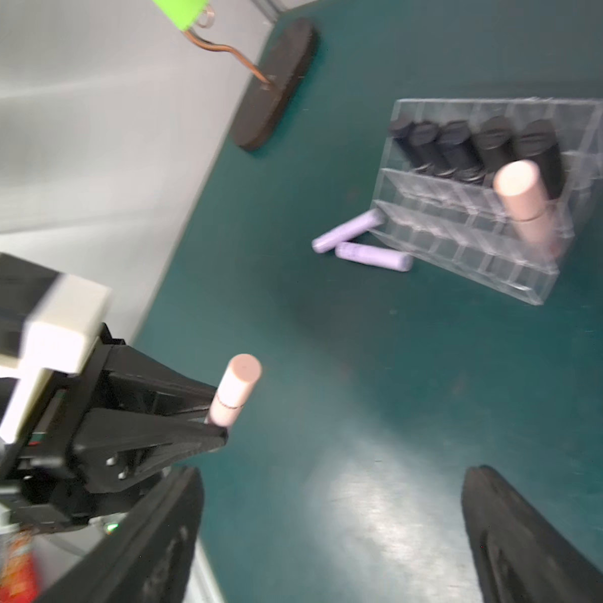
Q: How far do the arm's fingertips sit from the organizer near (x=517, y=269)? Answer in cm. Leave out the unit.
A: 23
